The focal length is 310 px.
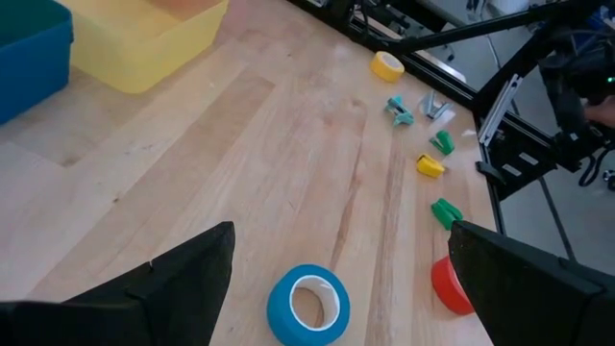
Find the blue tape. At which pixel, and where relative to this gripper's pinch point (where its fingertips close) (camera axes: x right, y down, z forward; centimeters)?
[307, 307], offset (-1.2, 8.9, 14.7)

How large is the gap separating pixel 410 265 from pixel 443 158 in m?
0.23

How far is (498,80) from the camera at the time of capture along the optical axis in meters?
0.62

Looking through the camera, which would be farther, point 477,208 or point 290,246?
point 477,208

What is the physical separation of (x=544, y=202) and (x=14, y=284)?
327.1 centimetres

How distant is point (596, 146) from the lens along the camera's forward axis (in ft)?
2.13

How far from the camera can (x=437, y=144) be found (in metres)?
0.51

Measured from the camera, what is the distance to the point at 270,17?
545mm

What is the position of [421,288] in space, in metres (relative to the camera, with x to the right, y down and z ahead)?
(0.115, 0.116, 0.321)

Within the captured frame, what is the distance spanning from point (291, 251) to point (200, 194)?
0.10 metres

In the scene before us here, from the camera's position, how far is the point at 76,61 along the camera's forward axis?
0.30 metres

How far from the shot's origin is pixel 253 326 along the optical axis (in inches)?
9.10

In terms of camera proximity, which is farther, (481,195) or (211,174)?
(481,195)

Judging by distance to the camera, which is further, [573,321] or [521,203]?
[521,203]

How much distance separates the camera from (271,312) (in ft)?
0.76

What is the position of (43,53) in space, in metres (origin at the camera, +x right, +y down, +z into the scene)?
(-0.212, -0.098, 0.245)

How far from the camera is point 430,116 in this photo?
56.7 centimetres

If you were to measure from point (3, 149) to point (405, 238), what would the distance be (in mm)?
374
